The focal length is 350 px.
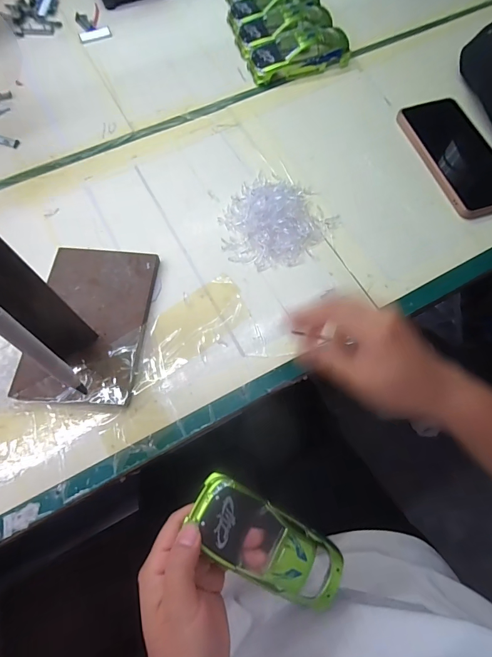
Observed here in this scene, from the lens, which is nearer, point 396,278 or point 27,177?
point 396,278

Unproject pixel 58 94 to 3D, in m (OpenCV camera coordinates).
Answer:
(-0.236, -0.294, 0.445)

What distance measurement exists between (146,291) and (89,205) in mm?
134

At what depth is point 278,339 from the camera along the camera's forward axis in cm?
32.5

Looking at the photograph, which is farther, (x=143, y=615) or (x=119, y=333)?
(x=119, y=333)

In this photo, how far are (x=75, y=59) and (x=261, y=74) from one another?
24.8 centimetres

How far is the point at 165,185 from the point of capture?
1.294ft

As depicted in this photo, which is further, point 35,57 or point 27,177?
point 35,57

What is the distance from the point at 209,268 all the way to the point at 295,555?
256 millimetres

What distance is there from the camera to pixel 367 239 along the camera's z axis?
1.207 ft

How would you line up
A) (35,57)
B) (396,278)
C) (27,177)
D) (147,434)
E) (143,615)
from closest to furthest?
(143,615)
(147,434)
(396,278)
(27,177)
(35,57)

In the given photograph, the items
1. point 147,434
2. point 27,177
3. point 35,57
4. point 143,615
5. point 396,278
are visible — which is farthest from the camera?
point 35,57

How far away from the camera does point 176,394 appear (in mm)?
309

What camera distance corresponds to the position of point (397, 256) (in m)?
0.363

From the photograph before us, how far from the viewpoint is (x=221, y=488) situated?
0.259 meters

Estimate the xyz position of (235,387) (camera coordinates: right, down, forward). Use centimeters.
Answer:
(-1.0, 5.2, 31.4)

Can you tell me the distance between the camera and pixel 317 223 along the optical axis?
0.372m

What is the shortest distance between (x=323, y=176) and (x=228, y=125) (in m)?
0.134

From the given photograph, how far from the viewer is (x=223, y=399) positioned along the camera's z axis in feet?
1.013

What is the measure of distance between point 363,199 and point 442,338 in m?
0.483

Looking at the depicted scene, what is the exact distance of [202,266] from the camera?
356 mm

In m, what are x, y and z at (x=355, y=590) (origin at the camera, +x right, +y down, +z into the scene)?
(0.110, 0.262, 0.353)

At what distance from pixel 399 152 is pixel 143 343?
0.355 meters
